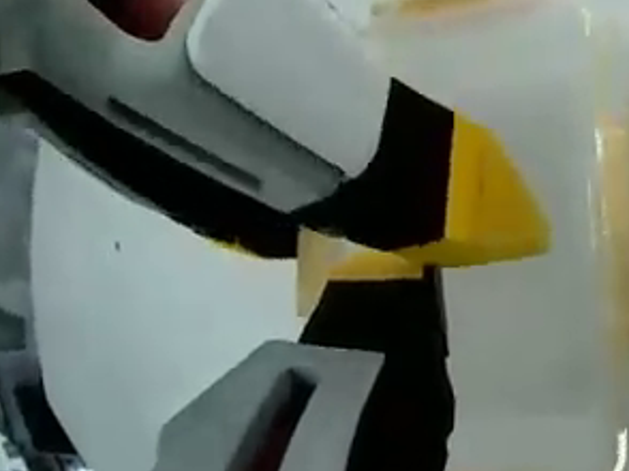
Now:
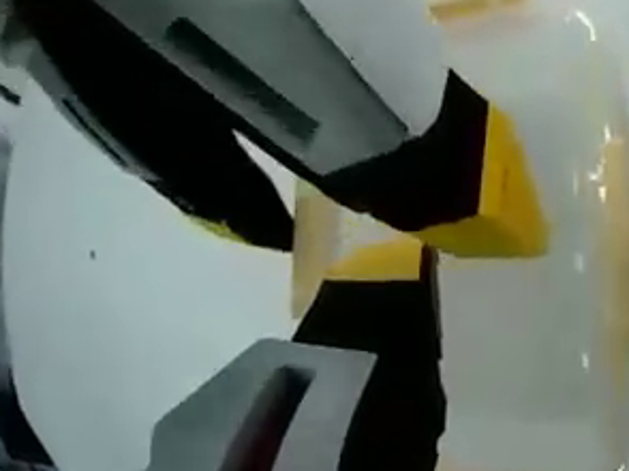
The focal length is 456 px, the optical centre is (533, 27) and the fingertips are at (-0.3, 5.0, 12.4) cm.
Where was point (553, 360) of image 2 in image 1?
[556, 358]
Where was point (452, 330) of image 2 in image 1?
[456, 329]
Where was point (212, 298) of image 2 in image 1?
[226, 296]
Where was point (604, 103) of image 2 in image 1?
[605, 98]
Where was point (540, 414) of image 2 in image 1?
[543, 412]
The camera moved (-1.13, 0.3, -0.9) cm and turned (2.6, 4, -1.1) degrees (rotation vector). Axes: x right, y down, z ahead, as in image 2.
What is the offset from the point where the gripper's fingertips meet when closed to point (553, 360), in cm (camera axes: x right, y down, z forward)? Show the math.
Same point in image 1: (556, 358)
Lens distortion: large, but it mostly cancels out here
With the camera's turn undone = (556, 358) rotated by (-2.6, -4, 1.1) degrees = (518, 391)
Disparity in x = 518 - 553 = -35 px
Pixels from centre = 518 - 533 = -15 px
Depth = (focal length * move right - pixels from centre * move ahead) / disparity = (456 * (-1.13) - (-15) * (-0.9)) / (-35) = (-515.28 - 13.5) / (-35) = -528.78 / (-35) = 15.1 cm
Right of the camera ≈ 0.8 cm
Down from the camera ≈ 13.8 cm
From the fingertips = (right, down, depth) - fingertips = (0.8, 13.8, 15.1) - (-0.3, 5.0, 12.4) = (1.1, 8.8, 2.7) cm
Would the fingertips close on that exact spot? no
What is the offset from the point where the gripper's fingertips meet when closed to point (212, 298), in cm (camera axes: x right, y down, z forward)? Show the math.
Same point in image 1: (226, 296)
Lens distortion: too large to triangulate
Estimated depth ≈ 19.8 cm
Right of the camera ≈ -20.7 cm
Down from the camera ≈ 17.5 cm
From the fingertips = (right, down, depth) - fingertips = (-20.7, 17.5, 19.8) - (-0.3, 5.0, 12.4) = (-20.4, 12.5, 7.4) cm
Would the fingertips close on that exact spot? no
